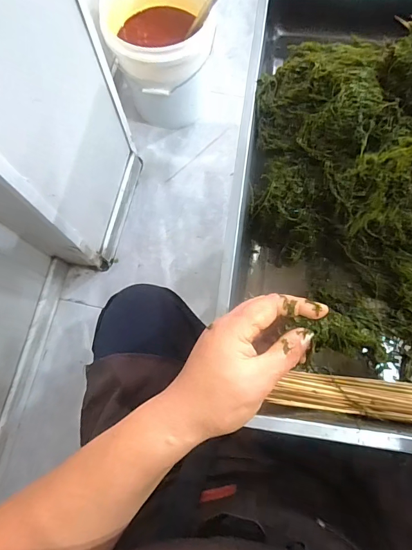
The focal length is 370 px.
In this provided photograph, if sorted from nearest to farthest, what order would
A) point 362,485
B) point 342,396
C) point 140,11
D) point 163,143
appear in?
1. point 342,396
2. point 362,485
3. point 140,11
4. point 163,143

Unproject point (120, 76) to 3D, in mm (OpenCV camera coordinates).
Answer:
(-278, -642, 1222)

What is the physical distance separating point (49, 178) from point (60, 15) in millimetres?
274

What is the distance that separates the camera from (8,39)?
1.782 ft

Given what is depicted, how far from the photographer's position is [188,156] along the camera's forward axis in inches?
47.93

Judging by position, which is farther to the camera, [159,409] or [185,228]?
[185,228]

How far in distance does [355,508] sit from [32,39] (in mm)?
812

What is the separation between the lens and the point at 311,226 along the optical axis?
0.445 meters

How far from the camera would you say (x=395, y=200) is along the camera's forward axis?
0.407m

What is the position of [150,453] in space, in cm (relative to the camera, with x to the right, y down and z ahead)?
(-4.0, 13.1, 27.7)

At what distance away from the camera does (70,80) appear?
719 millimetres

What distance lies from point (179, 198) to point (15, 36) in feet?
2.193

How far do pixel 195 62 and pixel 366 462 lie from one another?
992mm

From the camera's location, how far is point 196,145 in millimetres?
1229

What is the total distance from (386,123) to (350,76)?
70mm

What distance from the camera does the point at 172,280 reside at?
43.84 inches

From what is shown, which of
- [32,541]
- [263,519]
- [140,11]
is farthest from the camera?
[140,11]

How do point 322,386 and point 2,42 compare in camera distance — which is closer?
point 322,386

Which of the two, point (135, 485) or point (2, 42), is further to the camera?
point (2, 42)

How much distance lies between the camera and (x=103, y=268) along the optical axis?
1.117 metres

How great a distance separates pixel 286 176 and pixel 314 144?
47mm

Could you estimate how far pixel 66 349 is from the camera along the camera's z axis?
1.050m

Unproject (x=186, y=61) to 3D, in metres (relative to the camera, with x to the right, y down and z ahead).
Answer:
(-0.051, -0.564, 0.990)
